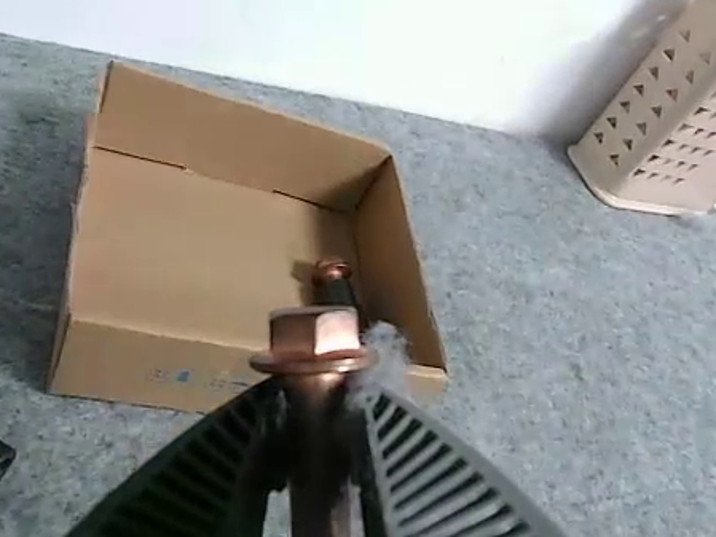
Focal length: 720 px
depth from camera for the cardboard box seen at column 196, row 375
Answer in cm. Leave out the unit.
26.9
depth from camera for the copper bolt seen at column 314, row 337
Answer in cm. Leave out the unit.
12.0
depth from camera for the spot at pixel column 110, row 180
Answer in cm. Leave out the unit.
35.5
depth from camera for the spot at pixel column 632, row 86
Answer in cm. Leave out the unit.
57.6
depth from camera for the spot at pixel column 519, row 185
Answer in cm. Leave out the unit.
55.5
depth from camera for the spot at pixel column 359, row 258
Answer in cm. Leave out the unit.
40.4
